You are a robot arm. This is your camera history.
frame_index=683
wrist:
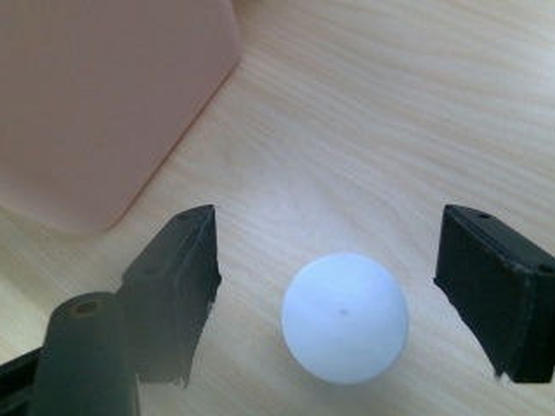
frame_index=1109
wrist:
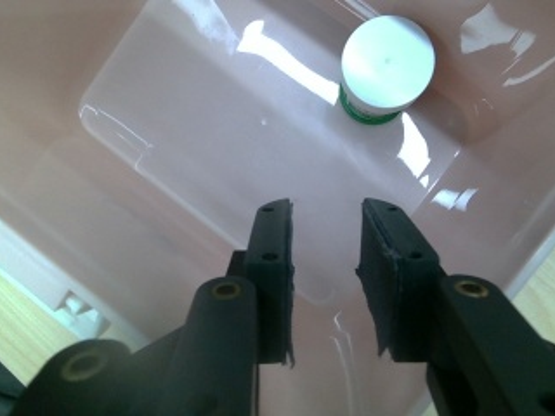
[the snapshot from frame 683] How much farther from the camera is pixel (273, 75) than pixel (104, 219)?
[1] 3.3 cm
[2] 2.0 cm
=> 1
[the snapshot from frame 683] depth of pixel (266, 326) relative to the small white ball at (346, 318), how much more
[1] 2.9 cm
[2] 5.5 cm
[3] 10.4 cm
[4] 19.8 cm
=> 2
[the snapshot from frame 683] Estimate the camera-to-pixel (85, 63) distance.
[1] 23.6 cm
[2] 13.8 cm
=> 2
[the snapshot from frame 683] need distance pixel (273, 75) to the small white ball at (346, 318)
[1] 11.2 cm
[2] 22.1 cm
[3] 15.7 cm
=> 3
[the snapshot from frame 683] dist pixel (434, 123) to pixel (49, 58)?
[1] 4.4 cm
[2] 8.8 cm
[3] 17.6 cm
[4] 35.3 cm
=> 3
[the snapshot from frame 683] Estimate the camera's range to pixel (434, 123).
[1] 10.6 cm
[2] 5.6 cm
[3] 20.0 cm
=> 3
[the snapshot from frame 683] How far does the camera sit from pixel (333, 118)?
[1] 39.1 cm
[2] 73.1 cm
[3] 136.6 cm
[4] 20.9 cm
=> 4
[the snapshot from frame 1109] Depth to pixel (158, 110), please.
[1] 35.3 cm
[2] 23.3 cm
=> 2
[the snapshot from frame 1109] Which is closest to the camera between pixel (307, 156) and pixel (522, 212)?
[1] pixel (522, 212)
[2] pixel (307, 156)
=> 1
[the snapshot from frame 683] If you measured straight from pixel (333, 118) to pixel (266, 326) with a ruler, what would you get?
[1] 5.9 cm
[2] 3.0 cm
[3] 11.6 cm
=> 3
